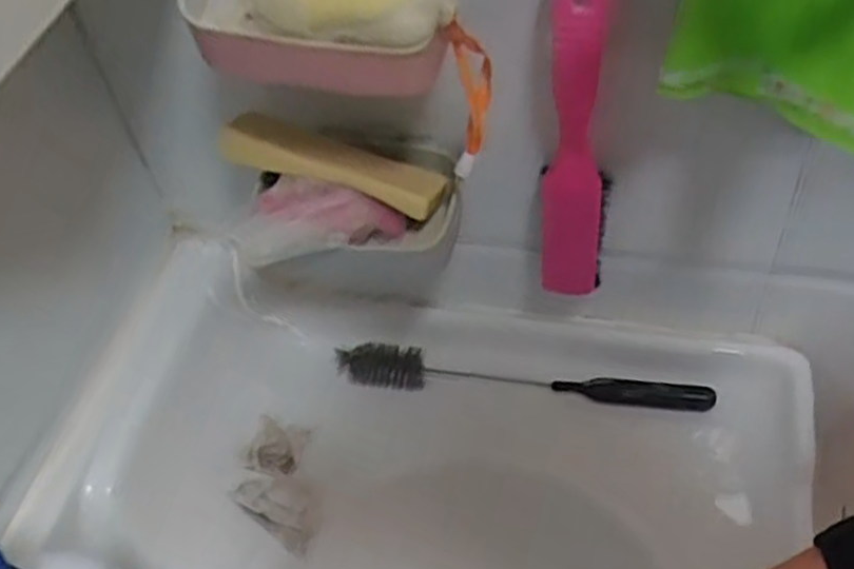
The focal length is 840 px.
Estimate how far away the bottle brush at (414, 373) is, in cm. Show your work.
Opposite edges: (336, 361), (716, 402)
True span across the line of sight ~ 29.6 cm
Apparent span = sqrt((716 - 336)**2 + (402 - 361)**2) = 382 px
Depth = focal length * true span / apparent span = 840 * 29.6 / 382 = 65.1 cm
